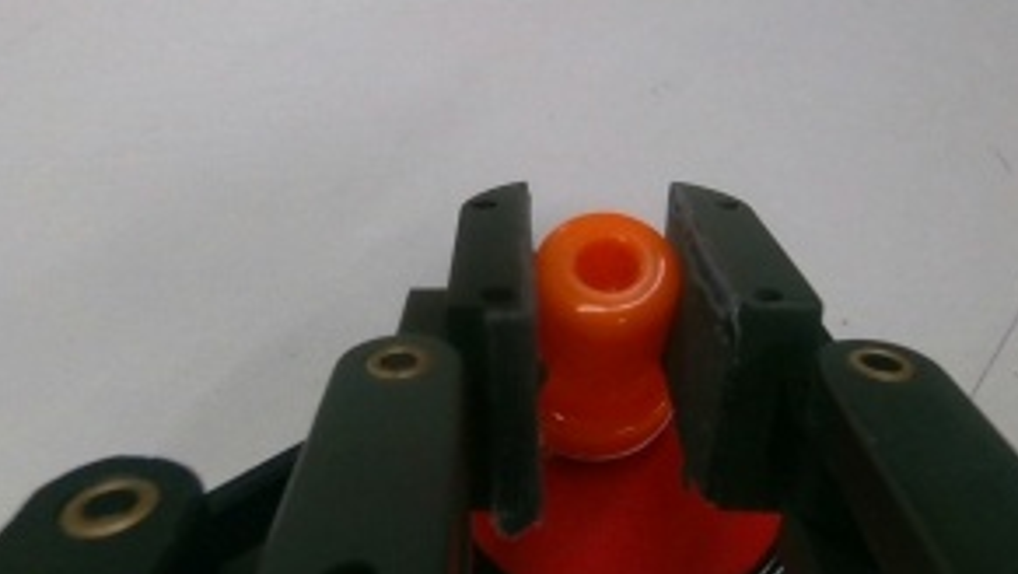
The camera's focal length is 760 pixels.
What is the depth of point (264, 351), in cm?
12.9
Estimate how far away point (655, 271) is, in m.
0.096
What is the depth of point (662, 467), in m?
0.106
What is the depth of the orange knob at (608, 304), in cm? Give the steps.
Actual span ≈ 3.2 cm
Endpoints: (608, 215), (608, 456)
Span in the image = 456 - 215 = 241 px
Distance from the camera = focal length · actual span / span in the image = 760 · 3.2 / 241 = 10.1 cm
